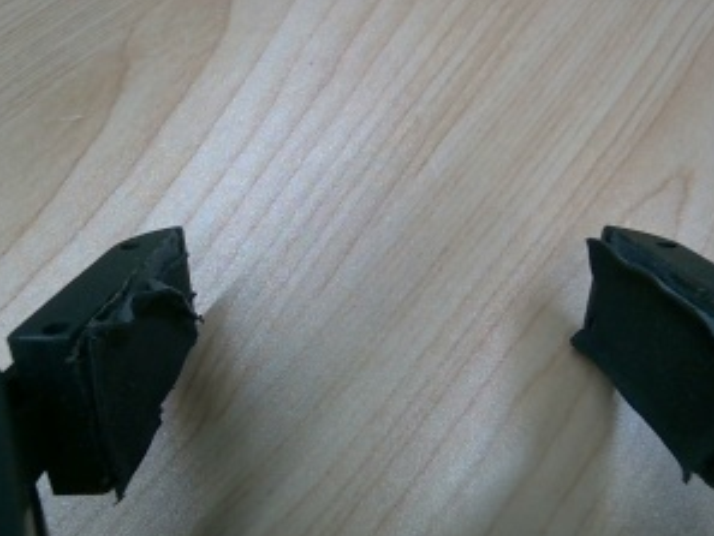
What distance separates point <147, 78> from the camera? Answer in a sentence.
I'd estimate 12.7 cm.
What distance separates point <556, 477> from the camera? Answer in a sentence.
I'd estimate 8.9 cm.
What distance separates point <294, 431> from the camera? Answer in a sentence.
I'd estimate 9.2 cm.
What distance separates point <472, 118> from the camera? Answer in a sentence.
I'd estimate 12.3 cm.
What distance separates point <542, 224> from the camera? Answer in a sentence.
I'd estimate 11.1 cm.
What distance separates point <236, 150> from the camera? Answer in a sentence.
I'd estimate 11.8 cm.
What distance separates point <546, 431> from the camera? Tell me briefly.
Looks like 9.3 cm.
